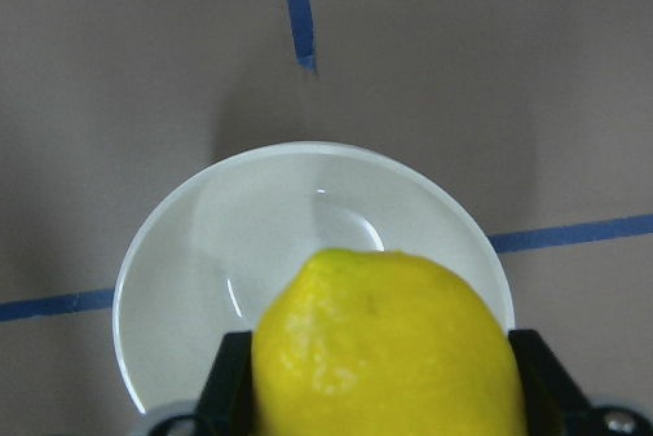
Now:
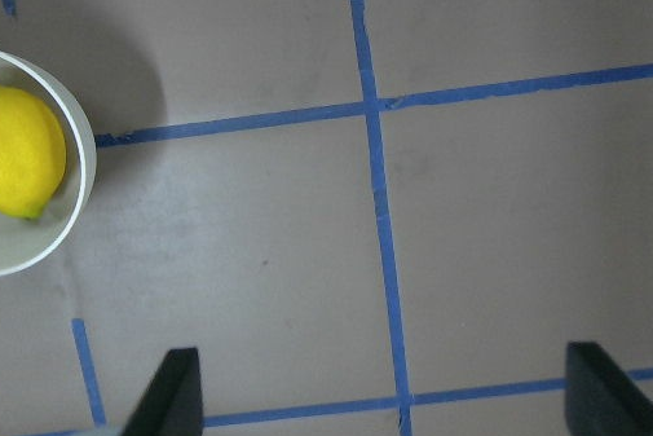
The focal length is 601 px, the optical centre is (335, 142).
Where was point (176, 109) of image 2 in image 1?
[553, 203]
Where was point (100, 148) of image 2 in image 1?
hidden
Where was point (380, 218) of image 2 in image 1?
out of view
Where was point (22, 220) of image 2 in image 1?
hidden
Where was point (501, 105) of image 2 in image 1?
out of view
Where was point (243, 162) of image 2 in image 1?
[652, 278]
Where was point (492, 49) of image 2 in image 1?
out of view
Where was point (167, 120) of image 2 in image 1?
[540, 220]
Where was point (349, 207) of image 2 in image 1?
out of view
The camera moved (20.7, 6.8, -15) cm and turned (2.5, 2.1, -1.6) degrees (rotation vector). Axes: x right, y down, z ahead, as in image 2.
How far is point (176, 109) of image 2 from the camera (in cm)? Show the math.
In image 1: (553, 203)
Lens distortion: small
Corrected for the turn = (553, 203) rotated by (-2.5, -2.1, 1.6) degrees = (527, 234)
Disparity in x = 527 - 176 = 351 px
Pixels from centre = 527 - 335 = 192 px
Depth = (focal length * move right - pixels from centre * move ahead) / disparity = (601 * 20.7 - 192 * (-15)) / 351 = (12440.7 - (-2880)) / 351 = 15320.7 / 351 = 43.6 cm
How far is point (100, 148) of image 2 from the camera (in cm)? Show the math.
In image 1: hidden, so can't triangulate
Depth: about 44.1 cm
